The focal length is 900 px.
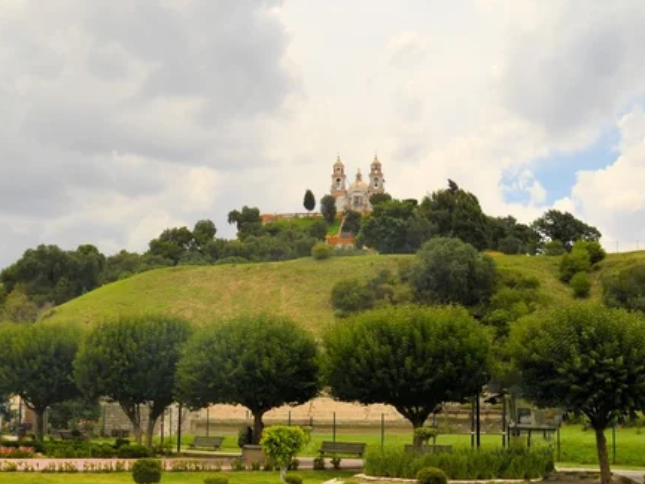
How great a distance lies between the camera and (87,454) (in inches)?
1430

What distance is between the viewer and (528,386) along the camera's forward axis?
29920 millimetres

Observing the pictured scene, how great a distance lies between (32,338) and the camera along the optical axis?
4892 cm

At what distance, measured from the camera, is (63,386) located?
160 ft

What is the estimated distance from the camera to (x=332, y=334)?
123 feet

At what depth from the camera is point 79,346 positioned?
154 feet

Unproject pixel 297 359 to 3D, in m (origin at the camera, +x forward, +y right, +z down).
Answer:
(38.16, -1.08, 5.03)

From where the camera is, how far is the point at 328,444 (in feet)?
122

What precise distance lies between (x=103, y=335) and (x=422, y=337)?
17.3 m

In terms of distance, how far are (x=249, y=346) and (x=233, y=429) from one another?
2822 cm

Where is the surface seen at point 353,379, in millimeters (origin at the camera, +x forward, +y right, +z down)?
(35379, 1234, 5424)

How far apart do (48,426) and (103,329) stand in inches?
571

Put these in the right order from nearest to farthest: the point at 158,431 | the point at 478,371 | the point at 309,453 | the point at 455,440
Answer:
the point at 478,371, the point at 309,453, the point at 455,440, the point at 158,431

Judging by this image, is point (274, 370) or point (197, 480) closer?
point (197, 480)

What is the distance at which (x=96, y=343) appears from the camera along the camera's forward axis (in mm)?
44103

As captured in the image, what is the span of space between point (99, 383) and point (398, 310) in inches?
615

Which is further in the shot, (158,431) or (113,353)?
(158,431)

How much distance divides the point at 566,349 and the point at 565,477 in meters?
4.90

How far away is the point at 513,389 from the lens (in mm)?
32490

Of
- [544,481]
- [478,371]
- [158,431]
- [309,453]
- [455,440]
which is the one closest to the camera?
[544,481]

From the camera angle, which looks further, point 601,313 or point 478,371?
point 478,371

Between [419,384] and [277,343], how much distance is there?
6902 mm

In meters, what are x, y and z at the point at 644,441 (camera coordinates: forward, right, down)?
(44.58, 15.89, 9.87)
